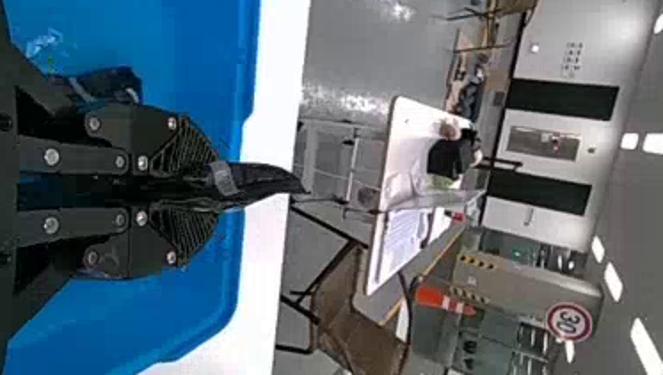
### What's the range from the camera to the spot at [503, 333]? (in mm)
8451 mm

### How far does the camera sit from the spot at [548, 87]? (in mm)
7702 mm

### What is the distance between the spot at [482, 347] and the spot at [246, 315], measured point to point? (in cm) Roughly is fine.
947 cm

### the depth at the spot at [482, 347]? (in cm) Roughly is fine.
860 cm

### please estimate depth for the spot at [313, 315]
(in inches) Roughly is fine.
58 in

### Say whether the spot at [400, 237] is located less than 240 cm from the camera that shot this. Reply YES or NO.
YES

